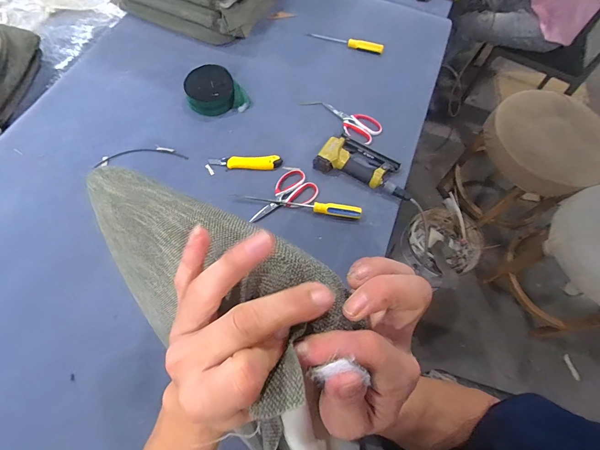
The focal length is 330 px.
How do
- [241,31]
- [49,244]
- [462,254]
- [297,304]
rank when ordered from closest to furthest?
[297,304], [49,244], [241,31], [462,254]

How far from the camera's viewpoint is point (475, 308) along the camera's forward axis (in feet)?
4.54

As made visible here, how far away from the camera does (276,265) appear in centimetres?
18.4

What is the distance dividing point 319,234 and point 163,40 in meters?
0.80

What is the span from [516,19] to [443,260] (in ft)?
4.76

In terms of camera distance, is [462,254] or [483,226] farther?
[483,226]

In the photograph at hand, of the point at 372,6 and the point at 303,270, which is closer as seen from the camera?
the point at 303,270

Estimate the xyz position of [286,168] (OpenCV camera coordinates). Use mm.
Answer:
(-34, -146, 845)

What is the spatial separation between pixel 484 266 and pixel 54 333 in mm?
1449

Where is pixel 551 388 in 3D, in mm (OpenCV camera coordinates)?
(983, 641, 1274)

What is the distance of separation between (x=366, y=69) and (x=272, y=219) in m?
0.59

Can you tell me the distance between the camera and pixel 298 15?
108.7 cm

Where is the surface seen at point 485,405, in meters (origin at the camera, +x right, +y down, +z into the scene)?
(0.199, 0.193, 0.349)

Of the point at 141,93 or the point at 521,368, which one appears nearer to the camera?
the point at 141,93

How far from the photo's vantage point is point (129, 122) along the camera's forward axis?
85.8 centimetres

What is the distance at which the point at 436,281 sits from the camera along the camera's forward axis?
120.3 cm

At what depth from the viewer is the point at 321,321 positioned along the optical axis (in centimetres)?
19.2

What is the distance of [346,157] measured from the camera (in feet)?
2.72

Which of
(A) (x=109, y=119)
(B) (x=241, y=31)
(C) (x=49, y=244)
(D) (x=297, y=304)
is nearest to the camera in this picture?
(D) (x=297, y=304)

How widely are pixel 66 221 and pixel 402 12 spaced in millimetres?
1141

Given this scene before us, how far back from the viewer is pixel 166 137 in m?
0.85

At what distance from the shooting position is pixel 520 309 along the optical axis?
1.36 meters

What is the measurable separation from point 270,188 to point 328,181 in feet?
0.49
